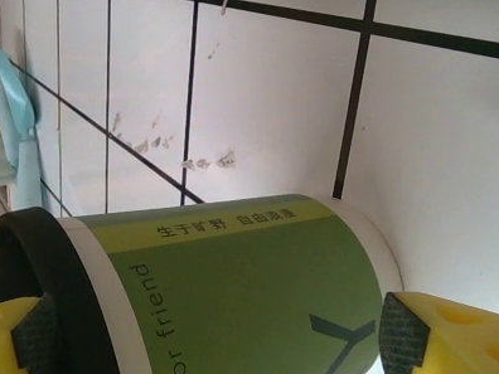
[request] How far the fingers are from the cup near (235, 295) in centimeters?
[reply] 2.5
